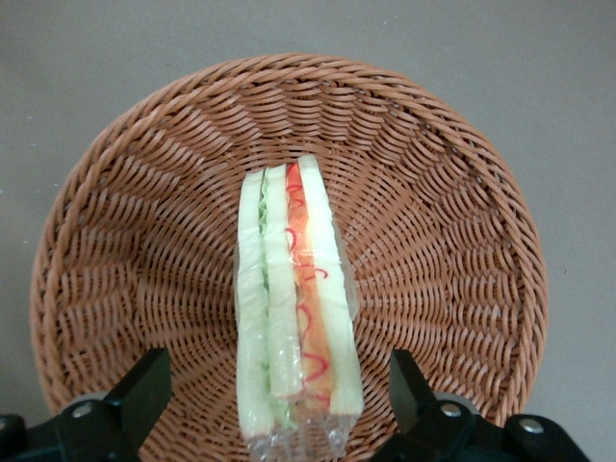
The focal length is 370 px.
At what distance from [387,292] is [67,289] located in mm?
195

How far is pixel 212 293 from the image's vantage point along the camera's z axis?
0.247m

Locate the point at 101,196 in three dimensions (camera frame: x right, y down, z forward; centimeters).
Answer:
(-11.7, -2.2, 20.8)

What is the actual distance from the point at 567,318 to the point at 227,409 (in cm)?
25.9

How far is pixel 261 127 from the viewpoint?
9.11 inches

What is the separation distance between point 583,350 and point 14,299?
0.413 metres

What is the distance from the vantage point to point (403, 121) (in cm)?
21.5

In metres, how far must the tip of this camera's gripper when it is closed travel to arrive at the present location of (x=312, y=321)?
0.023

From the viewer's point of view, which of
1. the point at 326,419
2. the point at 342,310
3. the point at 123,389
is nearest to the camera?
the point at 123,389

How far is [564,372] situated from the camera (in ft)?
0.933

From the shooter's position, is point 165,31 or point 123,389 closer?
point 123,389

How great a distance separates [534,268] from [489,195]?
0.050m

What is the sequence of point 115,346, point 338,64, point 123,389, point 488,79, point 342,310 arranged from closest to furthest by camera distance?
point 123,389
point 342,310
point 338,64
point 115,346
point 488,79

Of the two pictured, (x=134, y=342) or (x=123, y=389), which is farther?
(x=134, y=342)

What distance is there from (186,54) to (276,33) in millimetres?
62

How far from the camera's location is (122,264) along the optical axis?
238mm

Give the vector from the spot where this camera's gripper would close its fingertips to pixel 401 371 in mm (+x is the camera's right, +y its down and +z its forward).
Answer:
(43, -6, -36)

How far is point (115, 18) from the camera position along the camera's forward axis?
24.2 centimetres

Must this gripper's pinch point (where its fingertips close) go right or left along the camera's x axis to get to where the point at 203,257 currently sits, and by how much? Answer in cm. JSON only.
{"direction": "left", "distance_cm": 5.8}

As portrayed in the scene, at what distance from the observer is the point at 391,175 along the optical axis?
0.250 meters

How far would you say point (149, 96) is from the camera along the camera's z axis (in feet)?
0.646

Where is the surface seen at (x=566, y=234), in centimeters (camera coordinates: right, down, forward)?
(19.0, -0.1, 27.6)

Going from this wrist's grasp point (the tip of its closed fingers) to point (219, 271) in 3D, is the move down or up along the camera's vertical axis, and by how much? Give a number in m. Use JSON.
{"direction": "up", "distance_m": 0.029}

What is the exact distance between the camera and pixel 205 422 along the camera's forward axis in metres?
0.252

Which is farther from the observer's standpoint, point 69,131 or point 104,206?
point 69,131

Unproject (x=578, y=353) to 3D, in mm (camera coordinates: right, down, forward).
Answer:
(206, 90, 284)

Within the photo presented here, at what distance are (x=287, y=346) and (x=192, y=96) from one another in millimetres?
139
